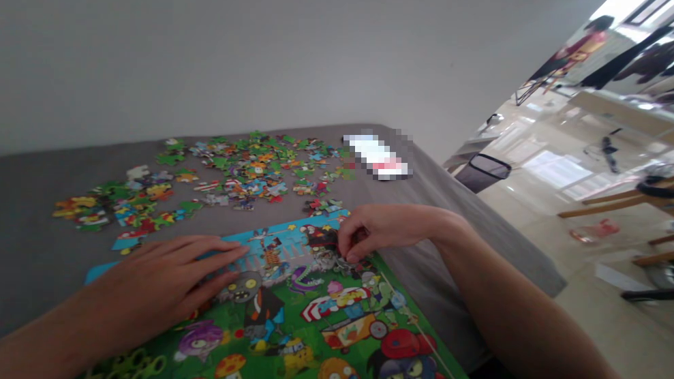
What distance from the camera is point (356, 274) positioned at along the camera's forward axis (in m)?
0.255

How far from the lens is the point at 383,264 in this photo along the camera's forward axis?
0.892ft

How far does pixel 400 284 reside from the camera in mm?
257

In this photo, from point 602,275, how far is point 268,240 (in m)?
1.651

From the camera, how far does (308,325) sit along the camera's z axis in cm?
20.9

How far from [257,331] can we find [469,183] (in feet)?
4.528

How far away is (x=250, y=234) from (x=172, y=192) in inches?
5.25

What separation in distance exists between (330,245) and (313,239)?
2.4cm

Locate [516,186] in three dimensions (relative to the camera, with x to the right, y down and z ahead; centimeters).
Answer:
(317.5, -6.9, 392.0)

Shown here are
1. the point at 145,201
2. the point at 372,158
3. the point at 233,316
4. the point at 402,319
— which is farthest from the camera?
the point at 372,158

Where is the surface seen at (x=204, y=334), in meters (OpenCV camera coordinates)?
(-0.119, 0.174, 0.189)

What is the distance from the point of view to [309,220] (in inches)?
11.88

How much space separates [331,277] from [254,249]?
101mm

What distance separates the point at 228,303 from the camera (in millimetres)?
212

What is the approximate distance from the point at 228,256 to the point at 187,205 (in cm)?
11.9

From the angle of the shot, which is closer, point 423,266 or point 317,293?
point 317,293

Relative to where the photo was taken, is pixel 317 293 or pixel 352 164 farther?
pixel 352 164

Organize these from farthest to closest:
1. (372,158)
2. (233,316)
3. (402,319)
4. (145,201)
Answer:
(372,158) > (145,201) > (402,319) > (233,316)

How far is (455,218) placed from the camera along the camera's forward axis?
21.1 centimetres

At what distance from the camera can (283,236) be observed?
10.93 inches

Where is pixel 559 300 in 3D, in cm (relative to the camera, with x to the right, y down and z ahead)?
(90.3, 60.5, 88.7)

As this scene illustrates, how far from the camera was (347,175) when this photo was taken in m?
0.380

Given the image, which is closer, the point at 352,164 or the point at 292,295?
the point at 292,295
